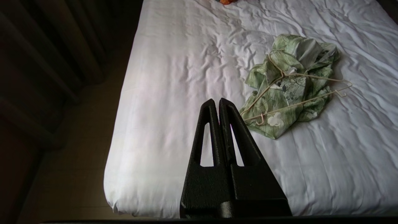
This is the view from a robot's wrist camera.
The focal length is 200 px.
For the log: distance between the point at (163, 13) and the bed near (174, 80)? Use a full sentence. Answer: Between the point at (163, 13) and the bed near (174, 80), the distance is 16.7 inches.
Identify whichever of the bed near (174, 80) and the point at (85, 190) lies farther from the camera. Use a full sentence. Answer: Of the pair the bed near (174, 80) and the point at (85, 190), the one farther out is the point at (85, 190).
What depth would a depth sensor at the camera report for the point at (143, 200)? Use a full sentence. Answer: Looking through the camera, the point at (143, 200) is about 19.4 inches away.
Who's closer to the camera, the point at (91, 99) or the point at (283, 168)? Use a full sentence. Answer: Between the point at (283, 168) and the point at (91, 99), the nearer to the camera turns out to be the point at (283, 168).
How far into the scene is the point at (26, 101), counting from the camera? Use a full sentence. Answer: Seen from the camera, the point at (26, 101) lies at a depth of 44.9 inches.
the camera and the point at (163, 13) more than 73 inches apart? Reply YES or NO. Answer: NO.
